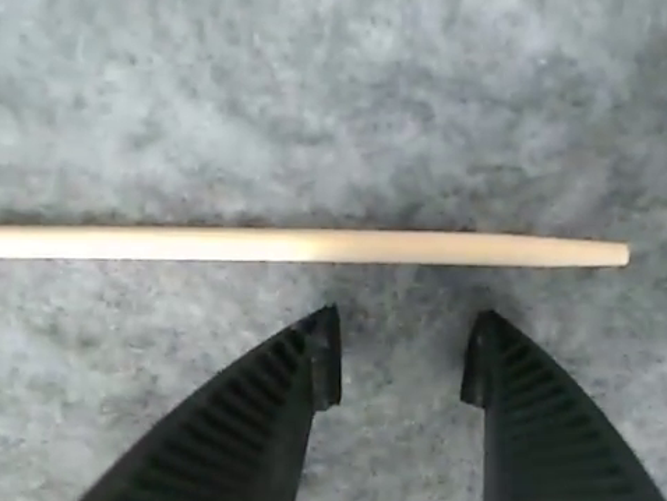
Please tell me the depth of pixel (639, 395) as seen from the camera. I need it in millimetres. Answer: Approx. 124 mm.
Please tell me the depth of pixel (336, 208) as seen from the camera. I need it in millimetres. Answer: Approx. 112 mm.
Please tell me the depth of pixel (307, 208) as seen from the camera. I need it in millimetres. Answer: Approx. 112 mm.
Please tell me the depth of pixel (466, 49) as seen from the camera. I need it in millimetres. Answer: Approx. 100 mm.
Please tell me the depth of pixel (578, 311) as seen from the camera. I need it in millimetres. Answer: Approx. 117 mm.
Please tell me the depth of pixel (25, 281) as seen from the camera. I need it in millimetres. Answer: Approx. 122 mm.
